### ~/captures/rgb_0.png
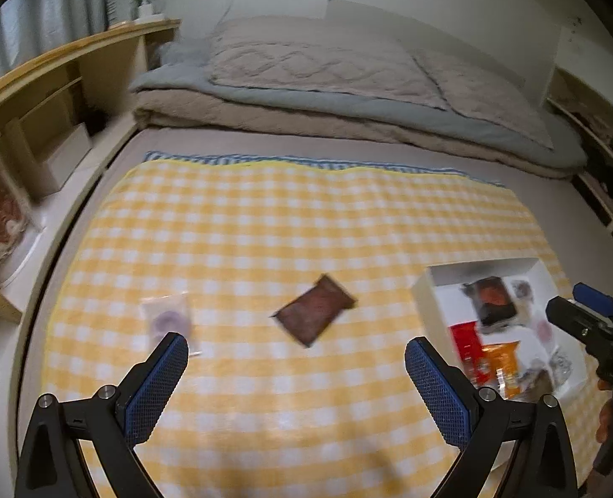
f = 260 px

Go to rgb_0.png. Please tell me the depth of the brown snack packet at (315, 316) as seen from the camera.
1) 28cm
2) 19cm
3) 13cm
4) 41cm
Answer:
1
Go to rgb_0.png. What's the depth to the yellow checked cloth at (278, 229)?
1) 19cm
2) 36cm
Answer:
2
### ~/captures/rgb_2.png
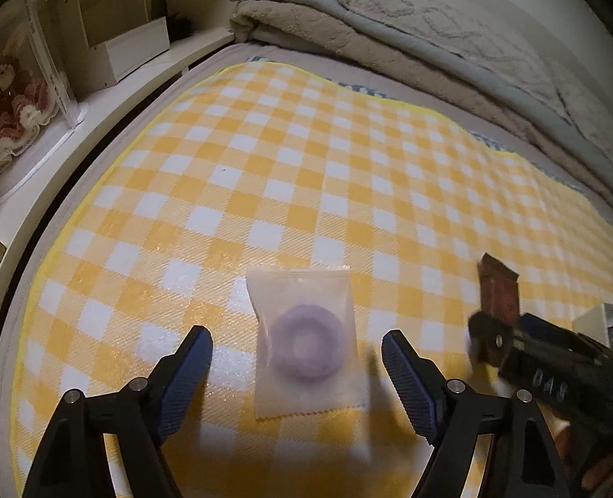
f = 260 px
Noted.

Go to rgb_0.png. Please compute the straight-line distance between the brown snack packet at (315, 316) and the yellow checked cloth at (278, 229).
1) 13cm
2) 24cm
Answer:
1
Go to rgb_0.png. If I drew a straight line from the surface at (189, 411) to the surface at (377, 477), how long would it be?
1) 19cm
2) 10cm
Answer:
1
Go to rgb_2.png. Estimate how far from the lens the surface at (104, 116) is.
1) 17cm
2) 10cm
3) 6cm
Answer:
1
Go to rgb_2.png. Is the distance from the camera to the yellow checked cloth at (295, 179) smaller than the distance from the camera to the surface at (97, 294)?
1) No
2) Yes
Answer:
1
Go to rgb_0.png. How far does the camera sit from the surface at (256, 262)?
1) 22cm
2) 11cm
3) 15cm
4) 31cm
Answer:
4
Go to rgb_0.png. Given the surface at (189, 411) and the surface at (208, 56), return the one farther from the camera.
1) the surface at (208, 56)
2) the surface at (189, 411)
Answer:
1
